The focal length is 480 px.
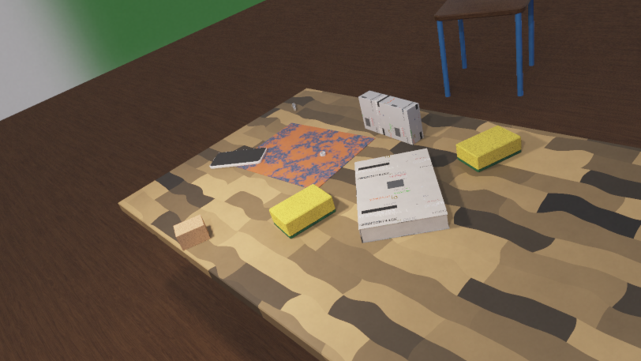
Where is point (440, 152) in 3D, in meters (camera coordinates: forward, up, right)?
(1.091, 0.064, 0.272)

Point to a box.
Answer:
[391, 117]

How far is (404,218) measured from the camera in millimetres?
877

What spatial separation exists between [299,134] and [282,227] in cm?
42.3

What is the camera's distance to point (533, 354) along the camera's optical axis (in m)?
0.639

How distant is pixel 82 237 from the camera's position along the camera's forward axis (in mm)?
2405

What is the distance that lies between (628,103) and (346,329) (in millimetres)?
2092

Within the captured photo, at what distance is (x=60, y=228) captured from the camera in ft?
8.310

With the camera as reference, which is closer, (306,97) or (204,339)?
(306,97)

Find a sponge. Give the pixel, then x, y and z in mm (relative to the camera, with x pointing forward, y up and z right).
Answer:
[489, 148], at (985, 64, 344)

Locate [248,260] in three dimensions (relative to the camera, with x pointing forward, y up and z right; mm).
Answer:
(940, -155, -141)

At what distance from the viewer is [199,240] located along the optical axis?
3.349 ft

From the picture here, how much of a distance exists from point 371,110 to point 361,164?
0.669 ft

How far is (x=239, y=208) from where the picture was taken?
1.098 metres

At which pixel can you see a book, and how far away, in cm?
(399, 197), 93.4 cm

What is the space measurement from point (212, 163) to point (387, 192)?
1.790ft

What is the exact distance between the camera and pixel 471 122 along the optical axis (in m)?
1.167

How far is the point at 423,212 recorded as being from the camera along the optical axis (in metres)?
0.877

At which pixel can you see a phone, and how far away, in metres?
(238, 158), 1.284 metres

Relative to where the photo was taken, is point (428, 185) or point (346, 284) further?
point (428, 185)

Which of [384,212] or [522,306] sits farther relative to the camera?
[384,212]
